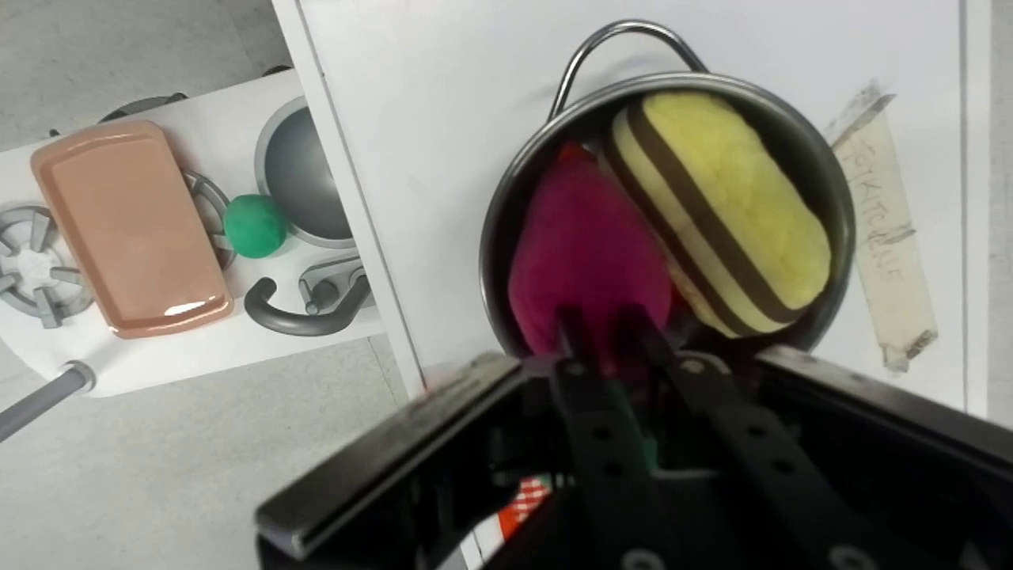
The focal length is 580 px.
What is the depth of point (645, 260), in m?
0.168
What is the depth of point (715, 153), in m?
0.173
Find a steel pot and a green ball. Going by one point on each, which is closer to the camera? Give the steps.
Steel pot: at (800, 151), depth ≈ 17.8 cm
Green ball: at (255, 224), depth ≈ 59.4 cm
Depths: 17.8 < 59.4
Closer: steel pot
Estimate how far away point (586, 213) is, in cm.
17.5
